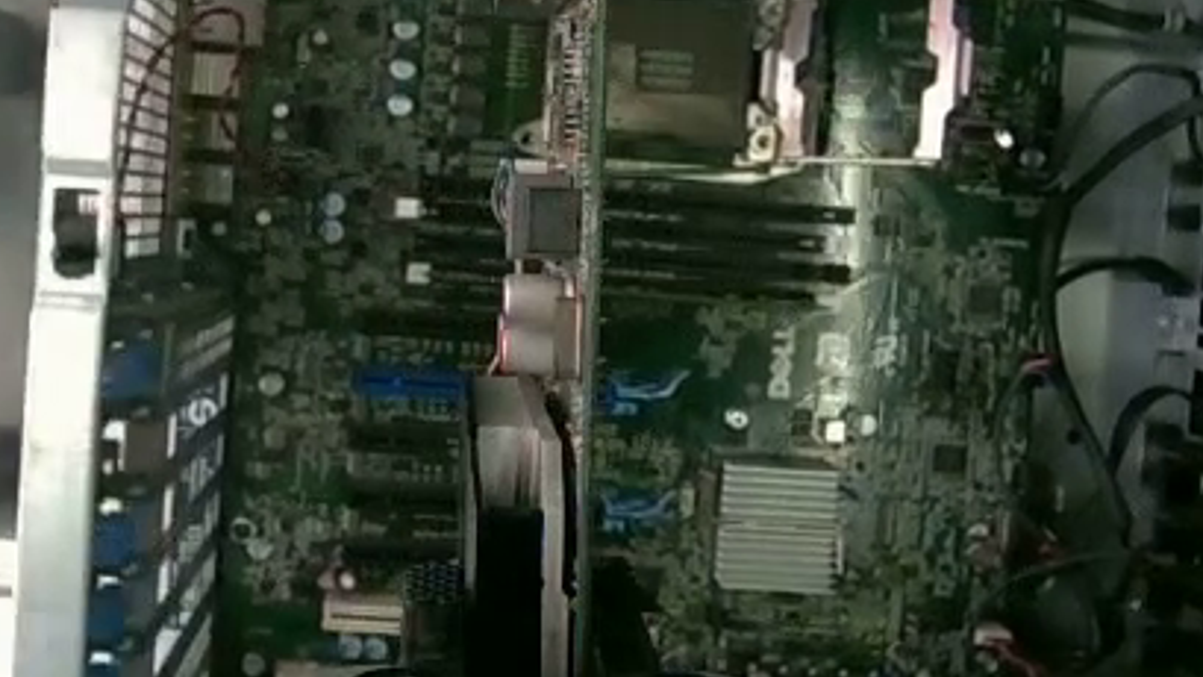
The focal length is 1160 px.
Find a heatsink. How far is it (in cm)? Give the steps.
Location: (780, 522)
Opposite edges: (774, 593), (783, 461)
Apparent size = √((783 − 774)² + (593 − 461)²) = 132 px
Physical size ≈ 4.7 cm
Depth = focal length × physical size ÷ apparent size = 1160 × 4.7 ÷ 132 = 41.3 cm
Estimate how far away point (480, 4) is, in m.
0.40
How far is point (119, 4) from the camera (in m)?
0.26
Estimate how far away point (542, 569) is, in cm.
13.3
